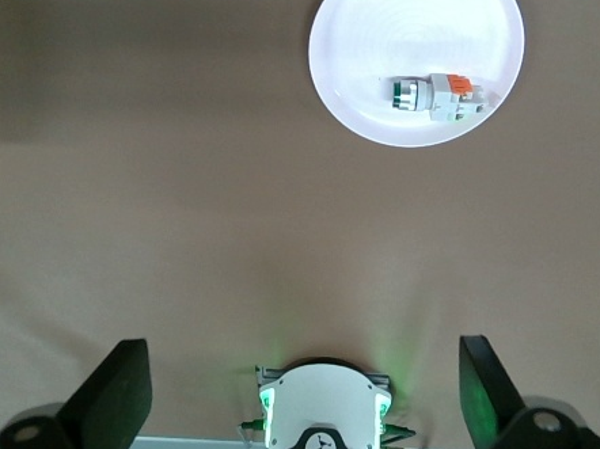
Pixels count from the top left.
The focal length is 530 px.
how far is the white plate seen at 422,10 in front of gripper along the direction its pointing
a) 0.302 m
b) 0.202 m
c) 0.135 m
a)
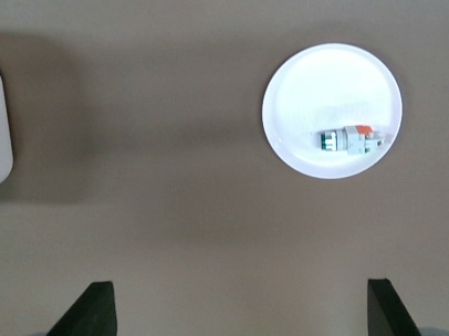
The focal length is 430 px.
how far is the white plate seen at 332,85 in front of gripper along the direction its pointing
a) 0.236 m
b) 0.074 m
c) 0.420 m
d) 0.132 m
c)
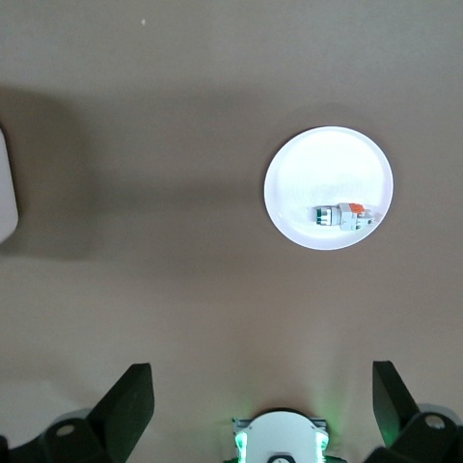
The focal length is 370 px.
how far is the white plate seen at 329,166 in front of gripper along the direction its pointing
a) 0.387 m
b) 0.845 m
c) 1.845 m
a)
